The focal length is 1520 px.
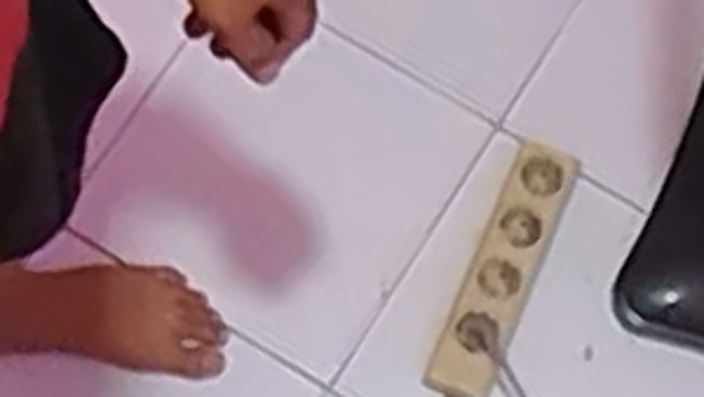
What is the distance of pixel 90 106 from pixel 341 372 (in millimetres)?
379

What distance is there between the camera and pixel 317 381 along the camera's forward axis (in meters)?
1.348

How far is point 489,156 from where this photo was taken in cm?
138.3

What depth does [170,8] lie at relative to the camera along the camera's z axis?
1413mm

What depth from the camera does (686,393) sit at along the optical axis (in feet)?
4.399

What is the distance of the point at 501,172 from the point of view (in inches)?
53.85

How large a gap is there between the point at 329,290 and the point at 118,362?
19.7 centimetres

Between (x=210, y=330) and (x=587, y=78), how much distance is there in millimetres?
424

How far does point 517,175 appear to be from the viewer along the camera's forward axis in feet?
4.463

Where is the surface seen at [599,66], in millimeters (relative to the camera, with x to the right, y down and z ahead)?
(234, -124, 1434)

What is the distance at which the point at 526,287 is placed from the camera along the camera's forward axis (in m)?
1.355

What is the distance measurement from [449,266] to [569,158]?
148 millimetres

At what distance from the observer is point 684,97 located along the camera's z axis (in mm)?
1428

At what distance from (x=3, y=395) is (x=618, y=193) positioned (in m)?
0.583

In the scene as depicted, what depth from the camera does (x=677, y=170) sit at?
1407mm

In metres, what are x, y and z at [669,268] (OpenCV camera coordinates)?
(0.291, 0.064, 1.378)

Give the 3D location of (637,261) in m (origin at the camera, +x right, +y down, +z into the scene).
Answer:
(0.263, 0.058, 1.390)

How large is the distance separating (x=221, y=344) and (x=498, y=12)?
410 mm
